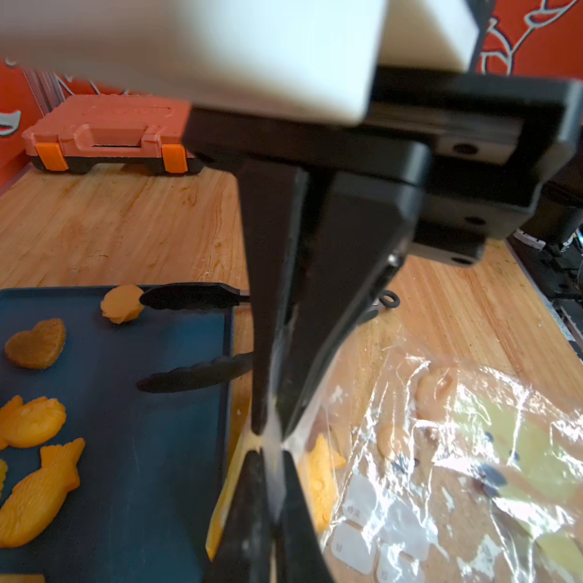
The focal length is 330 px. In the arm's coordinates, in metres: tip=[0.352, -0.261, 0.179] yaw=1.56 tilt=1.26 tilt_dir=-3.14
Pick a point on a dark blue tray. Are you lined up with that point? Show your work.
Dark blue tray: pixel (127, 531)
Spot straight below the gripper: (274, 466)
Gap right in the picture ~ -0.100 m
Gap up in the picture ~ 0.011 m, after correcting for the viewing angle (in raw pixels, the point is below the landing spot)
Picture right, in the arm's axes = (cos(yaw), sin(yaw)) = (cos(1.56), sin(1.56)) = (0.011, 1.000)
Picture up, in the arm's axes = (-sin(yaw), cos(yaw)) = (-1.000, 0.011)
Move = gap right * picture right + gap up * picture up = -0.100 * (0.011, 1.000) + 0.011 * (-1.000, 0.011) = (-0.012, -0.100) m
Target = tip + move = (0.352, -0.261) + (-0.012, -0.100) = (0.340, -0.361) m
Distance to move = sqrt((-0.012)**2 + (-0.100)**2) = 0.101 m
Lined up (within 0.02 m)? 0.101 >= 0.02, so no
